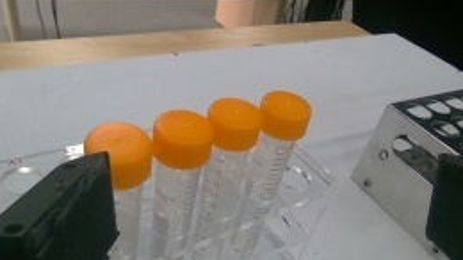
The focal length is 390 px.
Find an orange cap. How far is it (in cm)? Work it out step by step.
Pixel: (116, 138)
Opposite edges: (101, 126), (146, 179)
Size in pixels = √((146 - 101)² + (179 - 126)²) = 70 px
True size ≈ 2.2 cm
Distance from the camera = focal length × true size / size in pixels = 390 × 2.2 / 70 = 12.3 cm
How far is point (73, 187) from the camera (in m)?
0.08
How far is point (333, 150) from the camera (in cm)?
35.2
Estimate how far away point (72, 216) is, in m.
0.07
